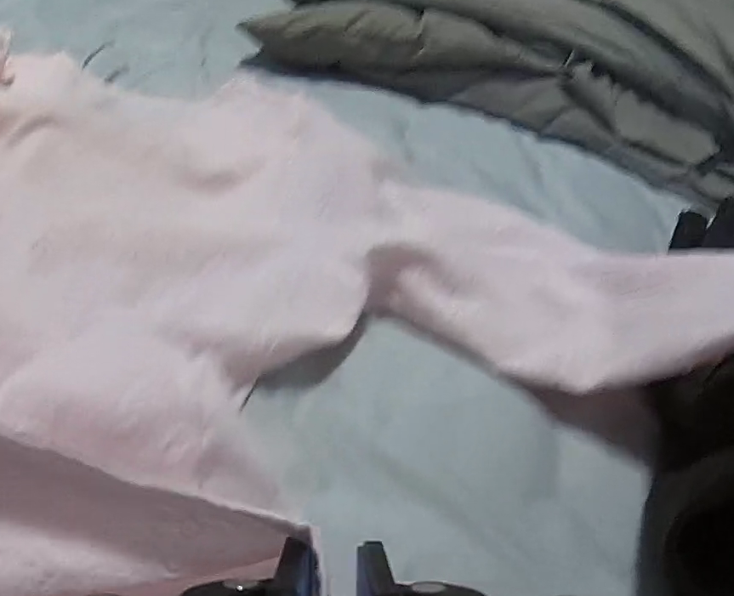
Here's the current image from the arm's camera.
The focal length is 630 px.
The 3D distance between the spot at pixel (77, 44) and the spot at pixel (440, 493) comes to 0.629 meters.
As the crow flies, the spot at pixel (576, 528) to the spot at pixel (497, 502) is 0.040 meters.
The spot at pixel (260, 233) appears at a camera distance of 0.342 meters.
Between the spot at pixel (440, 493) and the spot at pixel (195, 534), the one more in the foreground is the spot at pixel (195, 534).
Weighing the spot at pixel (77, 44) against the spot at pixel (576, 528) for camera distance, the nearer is the spot at pixel (576, 528).
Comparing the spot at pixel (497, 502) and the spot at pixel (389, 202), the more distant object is the spot at pixel (389, 202).
